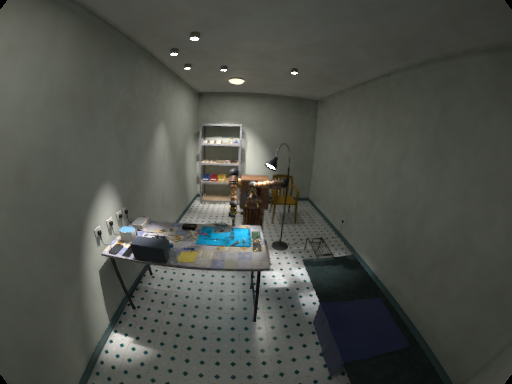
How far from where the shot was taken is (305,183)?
4702mm

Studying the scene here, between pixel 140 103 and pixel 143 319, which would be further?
pixel 140 103

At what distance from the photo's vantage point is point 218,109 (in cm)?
406.2

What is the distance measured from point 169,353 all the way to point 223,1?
268.9cm

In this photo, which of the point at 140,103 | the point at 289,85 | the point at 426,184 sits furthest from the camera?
the point at 289,85

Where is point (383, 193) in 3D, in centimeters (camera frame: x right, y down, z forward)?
(156.7, 1.8, 196.5)

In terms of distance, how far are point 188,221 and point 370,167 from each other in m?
3.151

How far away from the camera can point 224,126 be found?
417.7 centimetres

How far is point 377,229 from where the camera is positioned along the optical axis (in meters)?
2.035

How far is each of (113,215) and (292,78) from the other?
3.107 m

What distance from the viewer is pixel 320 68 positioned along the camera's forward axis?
6.780 feet

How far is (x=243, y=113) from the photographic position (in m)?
4.124

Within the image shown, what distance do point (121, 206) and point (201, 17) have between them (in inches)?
72.37

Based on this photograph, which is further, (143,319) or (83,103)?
(143,319)

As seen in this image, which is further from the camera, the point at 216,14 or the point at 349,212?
the point at 349,212

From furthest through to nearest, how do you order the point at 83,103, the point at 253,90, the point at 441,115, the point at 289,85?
the point at 253,90 > the point at 289,85 > the point at 441,115 > the point at 83,103

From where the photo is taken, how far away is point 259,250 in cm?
143.0

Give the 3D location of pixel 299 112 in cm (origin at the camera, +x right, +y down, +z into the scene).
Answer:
(103.8, -189.7, 416.8)

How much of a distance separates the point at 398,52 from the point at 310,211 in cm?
355.4

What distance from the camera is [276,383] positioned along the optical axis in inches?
34.14

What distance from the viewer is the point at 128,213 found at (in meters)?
1.633

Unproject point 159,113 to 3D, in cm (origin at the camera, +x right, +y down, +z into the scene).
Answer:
(-129.4, -105.3, 216.3)

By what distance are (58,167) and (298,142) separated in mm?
4437
